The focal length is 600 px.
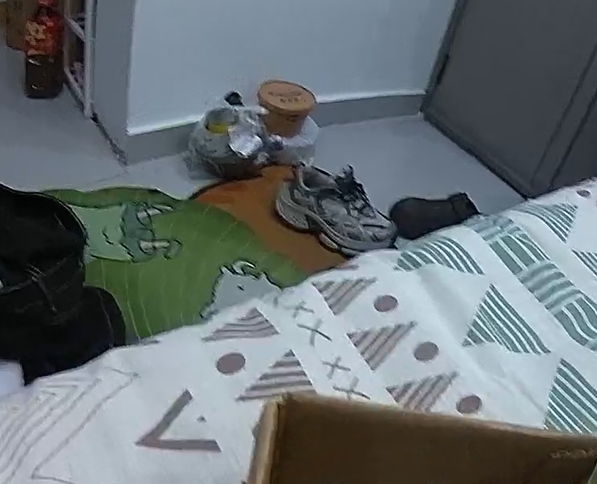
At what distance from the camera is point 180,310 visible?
99.0 cm

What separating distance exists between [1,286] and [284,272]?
1.699 ft

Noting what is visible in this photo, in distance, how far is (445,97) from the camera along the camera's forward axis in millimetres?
1716

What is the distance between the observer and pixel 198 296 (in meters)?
1.017

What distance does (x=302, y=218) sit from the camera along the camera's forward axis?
117.4 centimetres

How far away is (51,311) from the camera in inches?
30.47

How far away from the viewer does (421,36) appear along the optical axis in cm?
159.5

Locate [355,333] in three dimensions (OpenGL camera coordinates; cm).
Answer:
(3.7, -6.0, -38.9)

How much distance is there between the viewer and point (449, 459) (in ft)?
0.778

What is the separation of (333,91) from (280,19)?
0.299 meters

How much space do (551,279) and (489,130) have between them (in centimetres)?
123.1

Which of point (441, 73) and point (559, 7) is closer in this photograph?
point (559, 7)

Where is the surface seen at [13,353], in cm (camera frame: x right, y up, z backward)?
(-39.2, -13.3, -73.2)

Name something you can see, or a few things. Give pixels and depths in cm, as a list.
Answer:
- open cardboard box (391, 456): 24.2 cm

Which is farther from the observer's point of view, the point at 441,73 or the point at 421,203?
the point at 441,73

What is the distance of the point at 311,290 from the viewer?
0.407m

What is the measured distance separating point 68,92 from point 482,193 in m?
1.166

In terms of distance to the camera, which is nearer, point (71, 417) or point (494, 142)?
point (71, 417)
